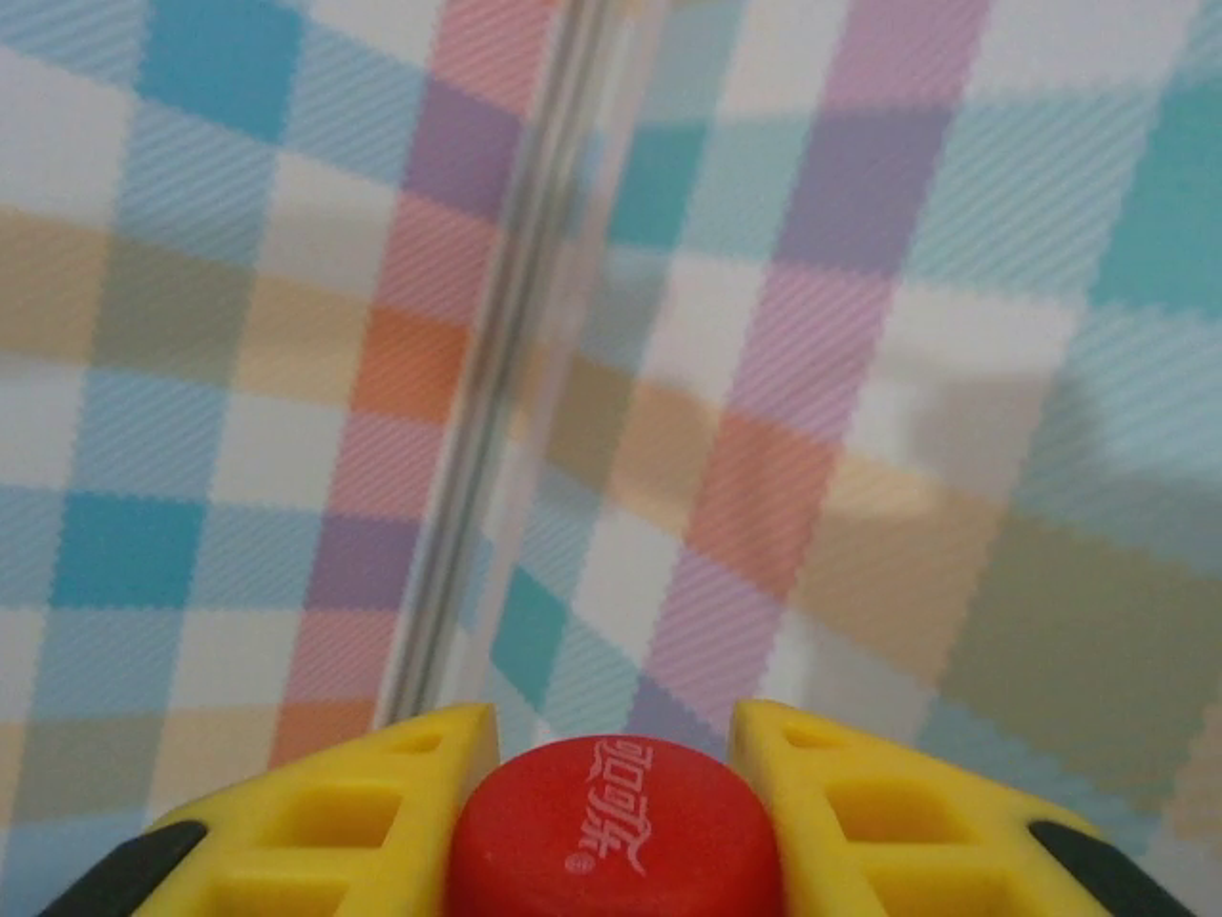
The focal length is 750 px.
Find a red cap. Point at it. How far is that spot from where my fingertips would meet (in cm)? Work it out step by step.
Where the fingertips would meet: at (614, 744), depth: about 9.3 cm
Red cap: at (604, 826), depth: about 6.5 cm
Forward = object depth - fingertip depth = 6.5 - 9.3 = -2.8 cm
Right of the fingertips: about -0.1 cm
Down from the fingertips: about -0.3 cm
Total distance = sqrt(forward^2 + right^2 + down^2) = sqrt((-2.8)^2 + (-0.1)^2 + (-0.3)^2) = 2.8 cm
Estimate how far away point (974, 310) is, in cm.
33.7
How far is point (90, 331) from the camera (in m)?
0.483
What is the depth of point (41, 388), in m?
0.477
